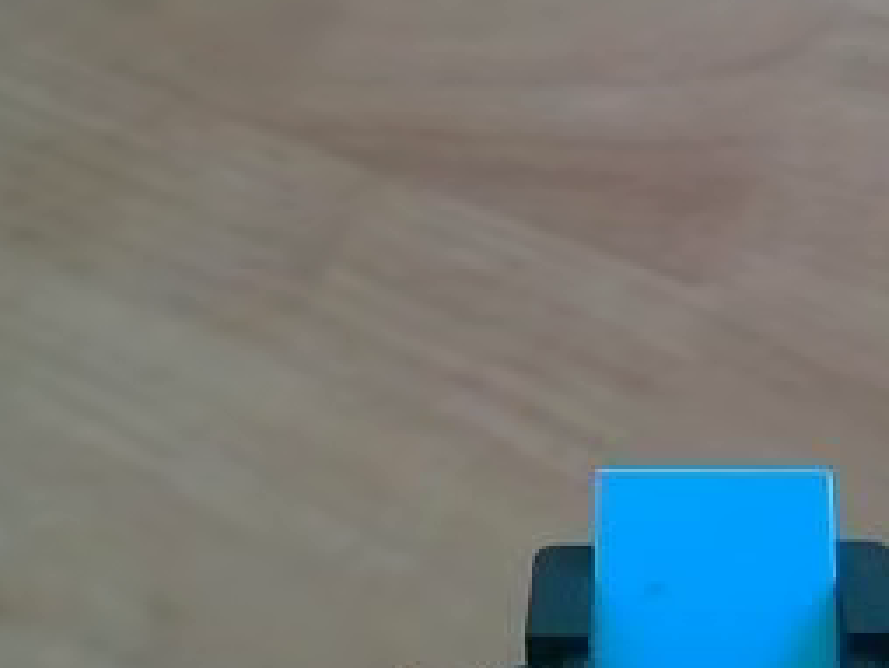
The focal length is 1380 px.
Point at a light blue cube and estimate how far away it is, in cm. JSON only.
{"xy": [719, 561], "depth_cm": 16.8}
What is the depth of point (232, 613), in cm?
24.1
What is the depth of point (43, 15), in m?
0.319
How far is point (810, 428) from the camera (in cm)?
24.9
